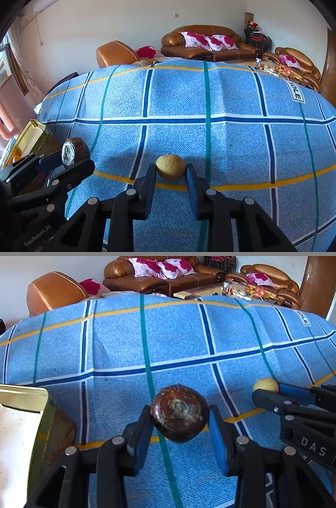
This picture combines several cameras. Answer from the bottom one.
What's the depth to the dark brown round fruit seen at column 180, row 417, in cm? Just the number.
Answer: 10.2
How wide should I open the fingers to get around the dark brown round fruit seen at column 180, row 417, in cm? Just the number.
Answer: 4.0
